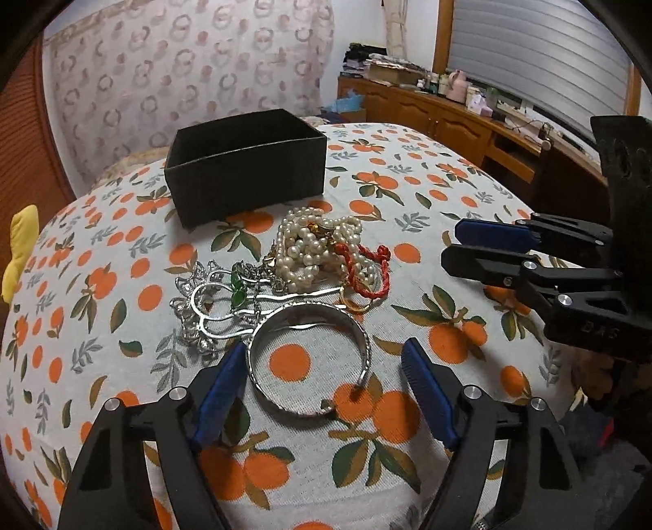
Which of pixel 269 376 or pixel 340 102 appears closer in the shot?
pixel 269 376

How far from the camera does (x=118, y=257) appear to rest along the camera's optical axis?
0.527ft

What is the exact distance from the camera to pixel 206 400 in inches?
2.82

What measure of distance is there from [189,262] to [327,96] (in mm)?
2363

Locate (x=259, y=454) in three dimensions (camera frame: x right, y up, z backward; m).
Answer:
(-0.030, -0.080, -0.090)

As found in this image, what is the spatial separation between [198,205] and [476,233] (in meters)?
0.204

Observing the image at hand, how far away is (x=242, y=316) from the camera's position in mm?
136

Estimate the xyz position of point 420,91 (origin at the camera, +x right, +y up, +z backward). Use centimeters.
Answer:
(66.5, 130.0, -130.3)

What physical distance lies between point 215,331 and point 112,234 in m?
0.175

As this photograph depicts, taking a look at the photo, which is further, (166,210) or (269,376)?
(166,210)

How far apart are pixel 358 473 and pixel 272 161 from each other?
205 millimetres

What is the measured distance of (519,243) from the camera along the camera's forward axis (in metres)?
0.126

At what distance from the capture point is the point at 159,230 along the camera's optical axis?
0.603 ft

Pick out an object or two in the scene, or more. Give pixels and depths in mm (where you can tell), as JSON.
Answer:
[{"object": "gold ring", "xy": [353, 305]}, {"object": "red cord", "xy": [366, 273]}, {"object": "silver cuff bangle", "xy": [309, 362]}, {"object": "open black box", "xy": [248, 162], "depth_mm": 167}, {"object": "wooden sideboard", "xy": [448, 118], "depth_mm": 1107}]

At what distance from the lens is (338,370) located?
0.394 ft

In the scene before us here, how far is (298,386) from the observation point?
114mm

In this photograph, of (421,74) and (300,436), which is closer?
(300,436)

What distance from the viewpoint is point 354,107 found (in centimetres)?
162.2
